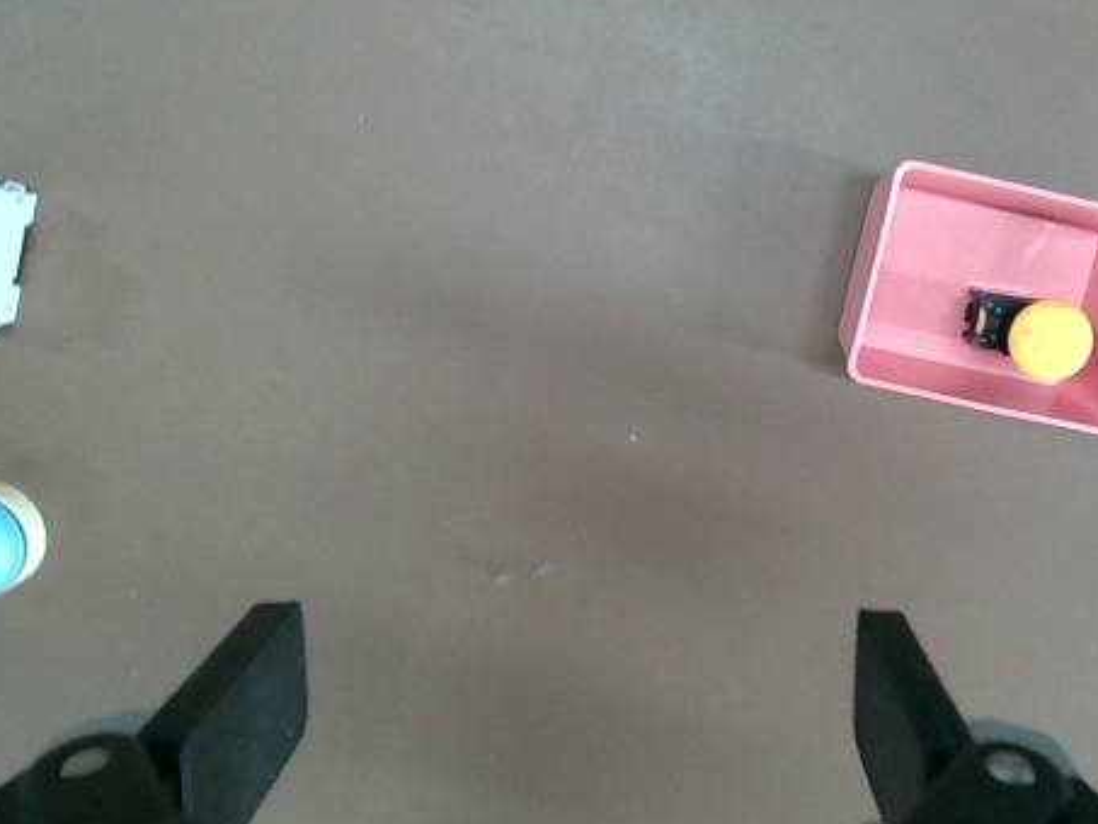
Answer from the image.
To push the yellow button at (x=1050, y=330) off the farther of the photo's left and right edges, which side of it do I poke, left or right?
right
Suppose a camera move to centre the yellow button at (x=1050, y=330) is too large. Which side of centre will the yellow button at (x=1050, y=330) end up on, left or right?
left
